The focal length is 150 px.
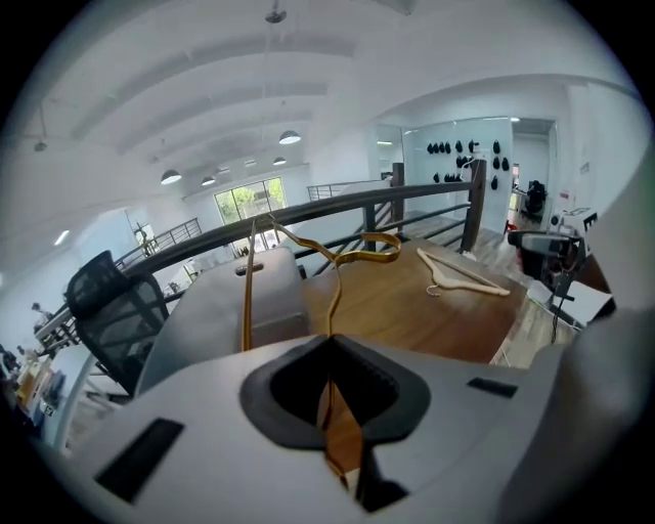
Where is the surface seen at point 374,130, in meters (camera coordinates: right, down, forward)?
(1.066, -3.032, 2.889)

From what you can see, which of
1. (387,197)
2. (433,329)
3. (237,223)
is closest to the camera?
(433,329)

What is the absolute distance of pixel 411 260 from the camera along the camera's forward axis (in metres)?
0.649

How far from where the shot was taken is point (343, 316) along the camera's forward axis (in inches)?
17.96

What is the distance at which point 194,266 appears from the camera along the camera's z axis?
21.144 ft

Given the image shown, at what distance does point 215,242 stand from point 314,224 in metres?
1.725

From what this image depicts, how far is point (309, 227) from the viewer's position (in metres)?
2.206

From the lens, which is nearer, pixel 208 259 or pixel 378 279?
pixel 378 279

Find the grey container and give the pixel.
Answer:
(220, 308)

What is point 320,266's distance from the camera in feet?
8.354

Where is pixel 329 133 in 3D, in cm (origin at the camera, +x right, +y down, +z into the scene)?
(2.3, -385.0, 390.3)

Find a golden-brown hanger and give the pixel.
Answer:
(334, 256)

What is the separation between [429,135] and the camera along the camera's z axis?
114.19 inches

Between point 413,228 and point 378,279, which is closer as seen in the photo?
point 378,279

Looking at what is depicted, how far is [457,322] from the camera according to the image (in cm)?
34.1

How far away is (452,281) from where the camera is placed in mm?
469

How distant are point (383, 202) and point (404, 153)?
415.2 centimetres

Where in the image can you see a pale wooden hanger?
(466, 274)

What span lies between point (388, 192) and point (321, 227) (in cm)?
155.0

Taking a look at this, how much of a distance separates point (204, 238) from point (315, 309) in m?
0.554
